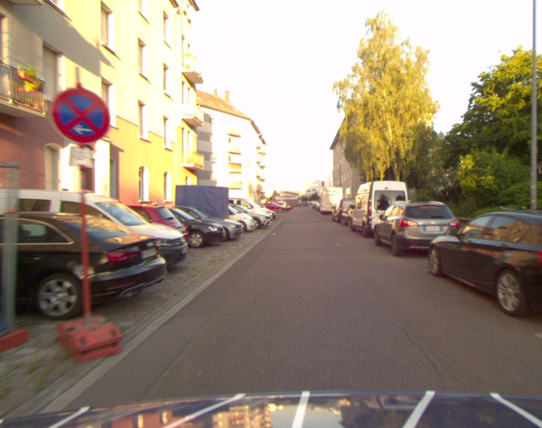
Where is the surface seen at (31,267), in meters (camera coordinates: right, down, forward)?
(-3.02, 0.68, 5.05)

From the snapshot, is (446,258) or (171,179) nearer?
(446,258)

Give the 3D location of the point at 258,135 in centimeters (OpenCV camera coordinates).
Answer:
(-204, -1566, 7348)

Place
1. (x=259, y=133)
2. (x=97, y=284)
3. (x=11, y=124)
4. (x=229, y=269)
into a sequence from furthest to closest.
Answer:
(x=259, y=133)
(x=11, y=124)
(x=229, y=269)
(x=97, y=284)

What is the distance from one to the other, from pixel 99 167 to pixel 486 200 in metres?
19.5

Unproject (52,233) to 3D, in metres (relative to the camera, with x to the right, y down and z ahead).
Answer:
(-2.95, 0.26, 5.38)

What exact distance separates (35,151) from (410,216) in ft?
40.2

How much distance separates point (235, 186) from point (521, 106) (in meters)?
40.6

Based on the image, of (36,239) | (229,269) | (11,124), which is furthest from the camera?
(11,124)

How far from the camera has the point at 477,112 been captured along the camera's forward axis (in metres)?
31.2

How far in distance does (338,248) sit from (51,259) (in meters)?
9.80

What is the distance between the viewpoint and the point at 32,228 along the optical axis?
5.48 metres

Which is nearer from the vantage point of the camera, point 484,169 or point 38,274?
point 38,274

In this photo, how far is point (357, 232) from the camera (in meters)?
18.8

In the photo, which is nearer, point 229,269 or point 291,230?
point 229,269

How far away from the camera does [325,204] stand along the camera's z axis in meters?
41.7

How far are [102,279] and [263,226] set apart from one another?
57.1 ft

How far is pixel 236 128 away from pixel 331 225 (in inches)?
1507

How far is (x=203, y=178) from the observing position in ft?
178

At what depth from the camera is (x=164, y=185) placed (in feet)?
79.8

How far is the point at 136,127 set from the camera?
2038cm

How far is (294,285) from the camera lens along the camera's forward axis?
24.9ft

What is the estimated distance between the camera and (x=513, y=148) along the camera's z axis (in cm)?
2703
